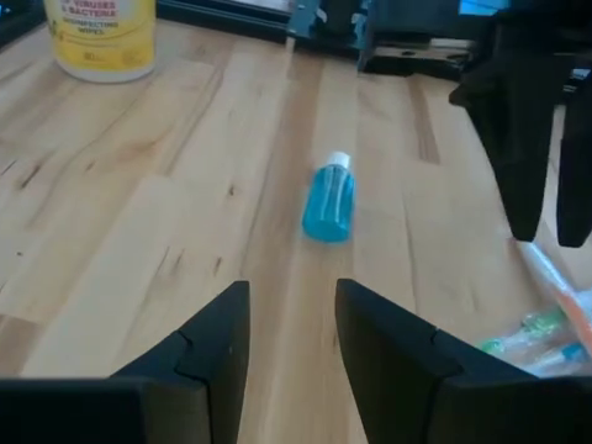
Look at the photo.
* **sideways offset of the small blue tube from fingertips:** right: 4.2 centimeters
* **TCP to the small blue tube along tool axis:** 19.7 centimeters
